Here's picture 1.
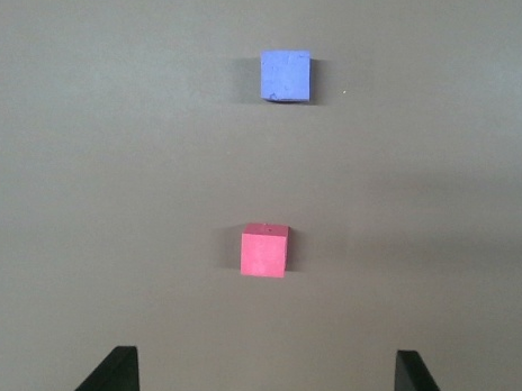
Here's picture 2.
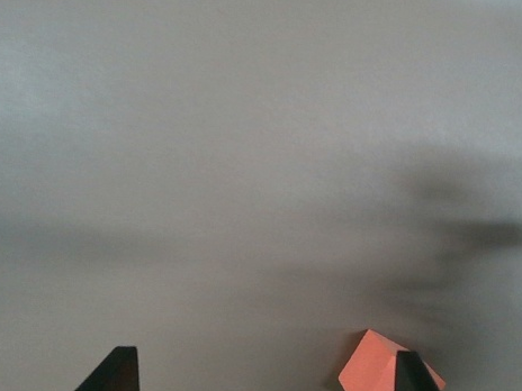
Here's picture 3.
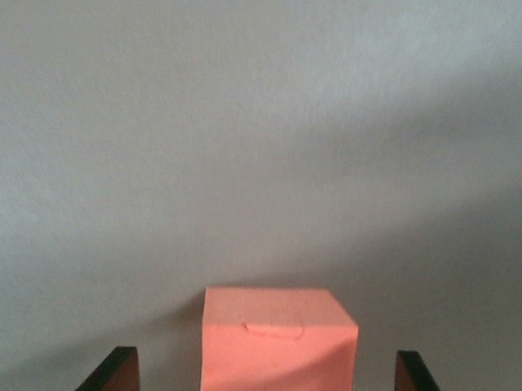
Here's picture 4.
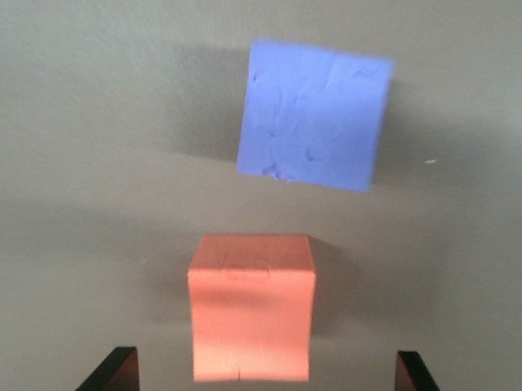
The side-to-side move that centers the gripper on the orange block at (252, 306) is one centimetre to the left.
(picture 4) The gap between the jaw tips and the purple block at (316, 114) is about eleven centimetres.
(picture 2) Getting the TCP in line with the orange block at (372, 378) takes eight centimetres to the right and eleven centimetres down.
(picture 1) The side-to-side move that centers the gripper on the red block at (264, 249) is three centimetres to the left.
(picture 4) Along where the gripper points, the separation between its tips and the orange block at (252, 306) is five centimetres.
